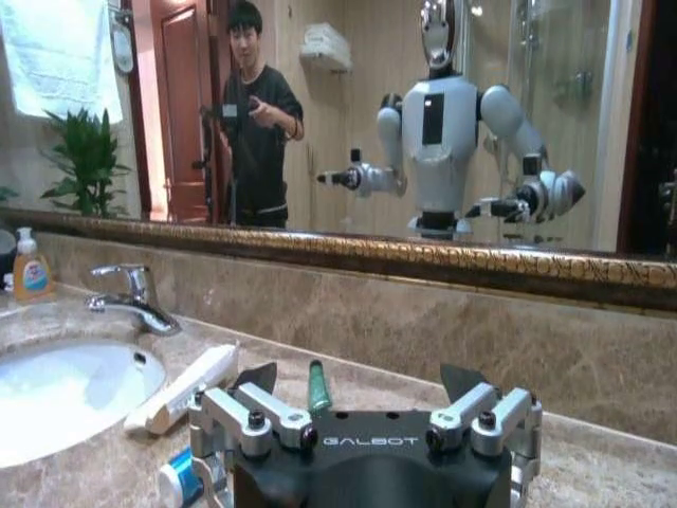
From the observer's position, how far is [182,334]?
2.527 ft

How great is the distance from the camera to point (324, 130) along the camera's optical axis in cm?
288.5

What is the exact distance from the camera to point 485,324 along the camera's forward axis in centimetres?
53.0

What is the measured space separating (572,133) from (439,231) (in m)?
1.70

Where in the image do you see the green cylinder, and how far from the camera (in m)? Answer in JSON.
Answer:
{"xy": [317, 386], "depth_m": 0.533}

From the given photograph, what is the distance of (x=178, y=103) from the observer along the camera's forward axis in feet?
8.05

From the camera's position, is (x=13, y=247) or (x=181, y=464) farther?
(x=13, y=247)

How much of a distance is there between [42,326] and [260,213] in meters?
1.23

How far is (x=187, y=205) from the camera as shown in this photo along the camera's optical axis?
2.51 metres

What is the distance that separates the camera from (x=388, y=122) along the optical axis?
142.1 centimetres

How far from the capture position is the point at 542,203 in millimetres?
1007

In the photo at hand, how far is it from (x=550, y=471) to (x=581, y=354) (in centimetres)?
14.1

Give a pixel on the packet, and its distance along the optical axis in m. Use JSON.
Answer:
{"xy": [185, 386], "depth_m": 0.502}

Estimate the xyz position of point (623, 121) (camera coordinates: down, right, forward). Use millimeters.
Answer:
(-496, 1338, 1617)

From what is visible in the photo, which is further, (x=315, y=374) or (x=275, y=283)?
(x=275, y=283)

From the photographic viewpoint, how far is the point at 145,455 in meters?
0.45

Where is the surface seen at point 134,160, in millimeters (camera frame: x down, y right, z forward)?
(-381, -1046, 1732)

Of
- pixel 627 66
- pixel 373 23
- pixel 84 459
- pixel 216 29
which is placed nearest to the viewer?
pixel 84 459

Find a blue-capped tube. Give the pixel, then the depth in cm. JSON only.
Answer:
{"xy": [182, 477], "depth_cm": 36.7}

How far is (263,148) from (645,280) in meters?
1.75
